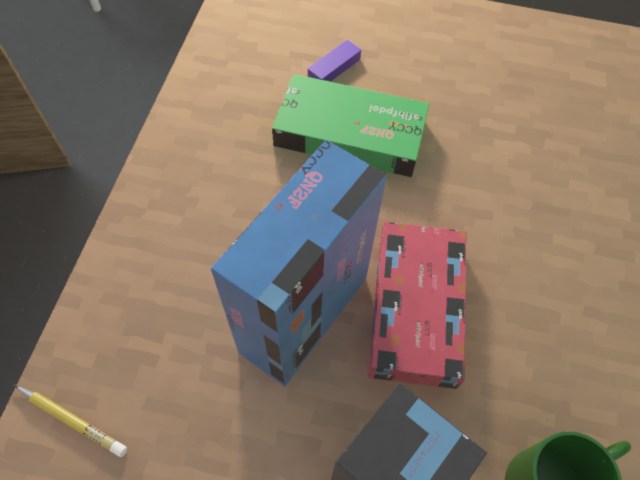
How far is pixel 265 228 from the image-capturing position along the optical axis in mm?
478

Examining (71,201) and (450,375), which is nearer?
(450,375)

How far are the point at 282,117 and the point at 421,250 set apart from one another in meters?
0.24

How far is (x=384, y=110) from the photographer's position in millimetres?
758

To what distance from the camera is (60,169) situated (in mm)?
1841

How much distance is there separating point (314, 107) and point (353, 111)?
1.94 inches

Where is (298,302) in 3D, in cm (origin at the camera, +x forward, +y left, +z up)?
(48.4, 1.7, -5.0)

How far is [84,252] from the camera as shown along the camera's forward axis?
0.70 meters

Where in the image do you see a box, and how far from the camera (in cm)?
(301, 260), 46.5 cm

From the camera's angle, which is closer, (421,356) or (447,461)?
(447,461)

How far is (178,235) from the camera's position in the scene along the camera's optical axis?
71.0 cm

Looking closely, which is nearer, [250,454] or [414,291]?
[250,454]

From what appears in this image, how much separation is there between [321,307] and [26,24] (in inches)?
80.64

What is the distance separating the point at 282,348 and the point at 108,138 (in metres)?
1.57

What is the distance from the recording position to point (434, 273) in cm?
65.1

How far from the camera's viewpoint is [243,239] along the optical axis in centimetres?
47.3

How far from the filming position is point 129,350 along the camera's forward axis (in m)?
0.64

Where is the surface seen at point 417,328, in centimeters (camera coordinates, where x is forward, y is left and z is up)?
(62.1, -10.0, -9.1)
